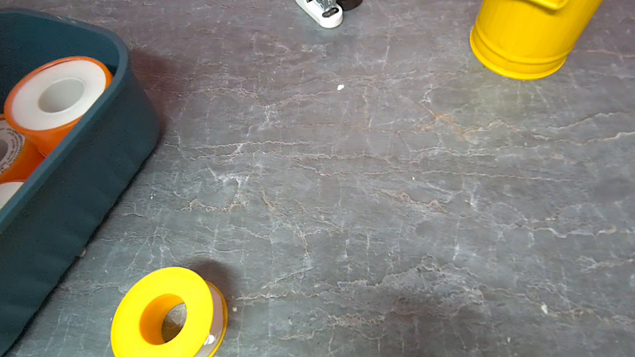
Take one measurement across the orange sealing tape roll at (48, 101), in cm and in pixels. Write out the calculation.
Actual size ~ 6.8 cm
Edge pixels: (21, 132), (88, 57)
Size in pixels = sqrt((88 - 21)**2 + (132 - 57)**2) = 101 px
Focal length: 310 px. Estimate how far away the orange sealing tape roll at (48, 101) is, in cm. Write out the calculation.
Depth = focal length * actual size / size in pixels = 310 * 6.8 / 101 = 20.9 cm
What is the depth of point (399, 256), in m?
0.216
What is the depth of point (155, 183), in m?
0.245
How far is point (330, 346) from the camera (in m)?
0.193
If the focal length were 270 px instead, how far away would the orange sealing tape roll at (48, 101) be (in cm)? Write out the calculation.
Depth = focal length * actual size / size in pixels = 270 * 6.8 / 101 = 18.2 cm
